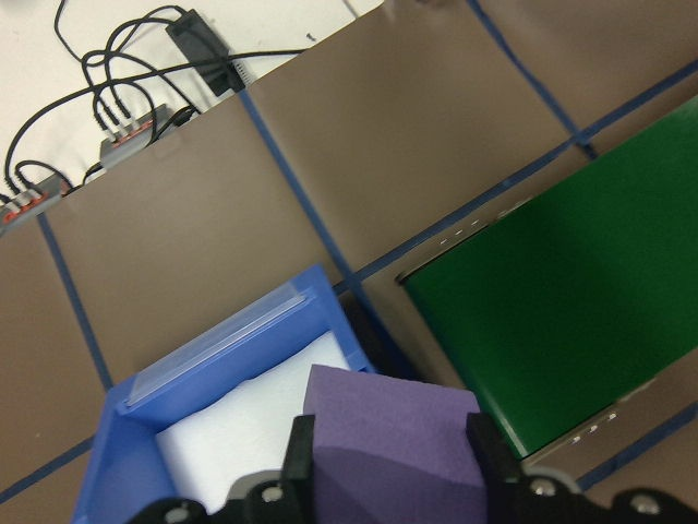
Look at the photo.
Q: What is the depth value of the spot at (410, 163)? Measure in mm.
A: 474 millimeters
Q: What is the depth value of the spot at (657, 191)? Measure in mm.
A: 369 millimeters
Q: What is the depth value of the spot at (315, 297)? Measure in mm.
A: 393 millimeters
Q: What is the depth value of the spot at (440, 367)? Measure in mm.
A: 438 millimeters
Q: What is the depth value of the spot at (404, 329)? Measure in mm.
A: 446 millimeters
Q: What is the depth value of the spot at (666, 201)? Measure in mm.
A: 367 millimeters
